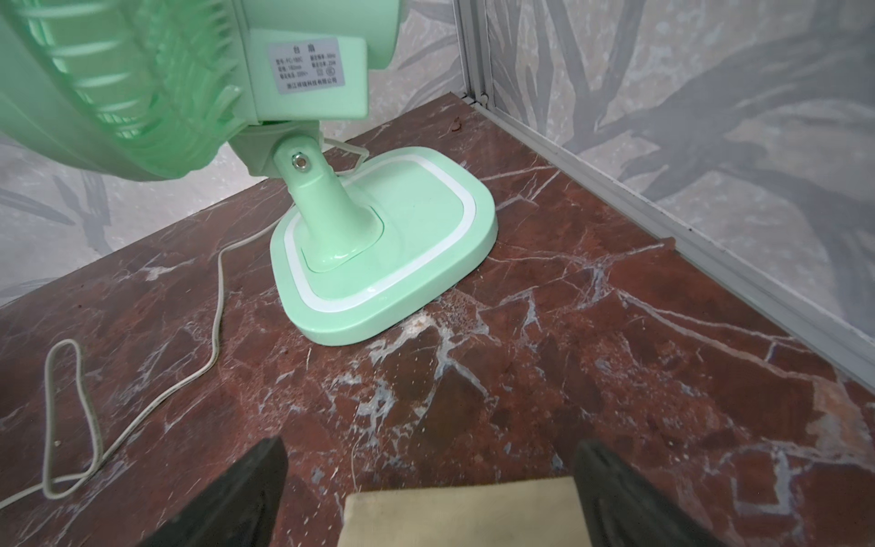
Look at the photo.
**How close are the fingertips to the green desk fan at (142, 71), distance-wise in inches? Number only.**
5.9

